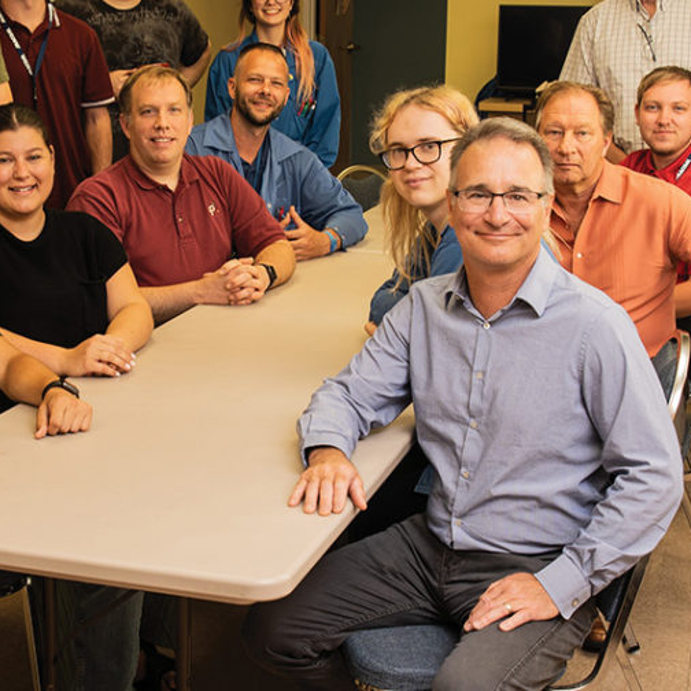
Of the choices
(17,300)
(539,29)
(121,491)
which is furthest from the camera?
(539,29)

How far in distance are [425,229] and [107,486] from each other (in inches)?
40.5

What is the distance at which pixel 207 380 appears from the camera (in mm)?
2790

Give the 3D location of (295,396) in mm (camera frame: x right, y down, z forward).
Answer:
(-94, 97, 2681)

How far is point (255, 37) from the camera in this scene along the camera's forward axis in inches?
178

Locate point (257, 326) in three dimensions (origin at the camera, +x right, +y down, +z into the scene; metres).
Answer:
(-0.20, -0.04, 3.22)

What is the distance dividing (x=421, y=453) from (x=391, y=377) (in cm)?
43

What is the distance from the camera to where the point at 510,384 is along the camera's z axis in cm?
234

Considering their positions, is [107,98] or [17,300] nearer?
[17,300]

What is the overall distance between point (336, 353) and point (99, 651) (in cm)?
79

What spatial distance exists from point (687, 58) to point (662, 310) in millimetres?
1618

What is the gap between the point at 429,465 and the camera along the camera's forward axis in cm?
271

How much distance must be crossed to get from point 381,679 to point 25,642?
55.4 inches

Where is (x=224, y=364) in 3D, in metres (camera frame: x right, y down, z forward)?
(-0.25, 0.04, 2.91)

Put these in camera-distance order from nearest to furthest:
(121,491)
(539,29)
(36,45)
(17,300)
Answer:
(121,491) < (17,300) < (36,45) < (539,29)

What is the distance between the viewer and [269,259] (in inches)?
142

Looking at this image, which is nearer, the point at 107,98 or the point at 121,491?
the point at 121,491

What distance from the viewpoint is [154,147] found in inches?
134

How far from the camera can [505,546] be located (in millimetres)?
2385

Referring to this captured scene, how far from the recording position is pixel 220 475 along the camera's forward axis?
7.42 feet

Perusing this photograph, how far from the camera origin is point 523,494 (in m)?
2.36

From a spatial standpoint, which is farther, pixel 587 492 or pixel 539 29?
pixel 539 29

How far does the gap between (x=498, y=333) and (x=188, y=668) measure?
0.75 metres
